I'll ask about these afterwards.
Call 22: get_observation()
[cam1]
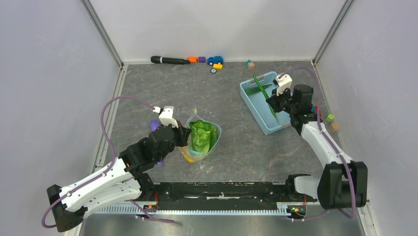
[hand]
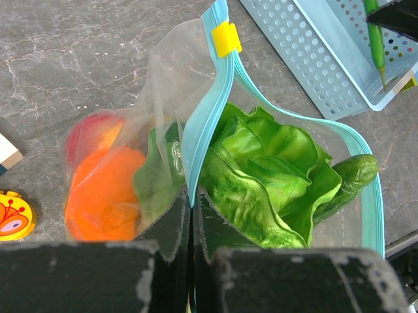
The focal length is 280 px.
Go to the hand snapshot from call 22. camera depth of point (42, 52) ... 31.6 centimeters
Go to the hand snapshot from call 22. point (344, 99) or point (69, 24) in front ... point (69, 24)
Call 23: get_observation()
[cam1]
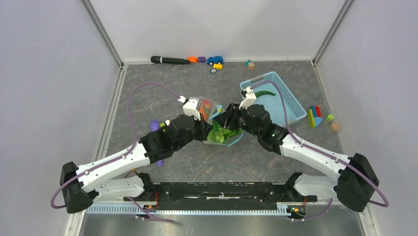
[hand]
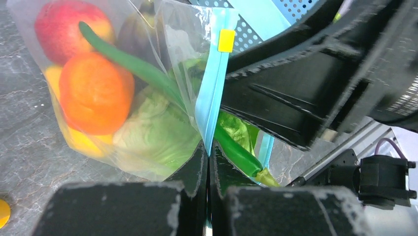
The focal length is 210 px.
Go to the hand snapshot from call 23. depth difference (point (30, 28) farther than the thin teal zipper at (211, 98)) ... 16.4 centimeters
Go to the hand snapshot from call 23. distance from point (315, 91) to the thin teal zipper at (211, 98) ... 6.3 centimeters
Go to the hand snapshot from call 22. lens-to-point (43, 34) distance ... 32.1 centimeters
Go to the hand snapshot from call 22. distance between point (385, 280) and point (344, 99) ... 44.4 centimeters
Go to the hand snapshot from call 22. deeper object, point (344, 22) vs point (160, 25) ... point (344, 22)
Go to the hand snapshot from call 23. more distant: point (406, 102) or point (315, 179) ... point (315, 179)
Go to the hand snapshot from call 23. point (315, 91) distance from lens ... 12.8 centimeters
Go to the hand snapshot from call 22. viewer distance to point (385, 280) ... 3.2 centimeters
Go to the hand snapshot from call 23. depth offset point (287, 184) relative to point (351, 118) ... 29.9 centimeters
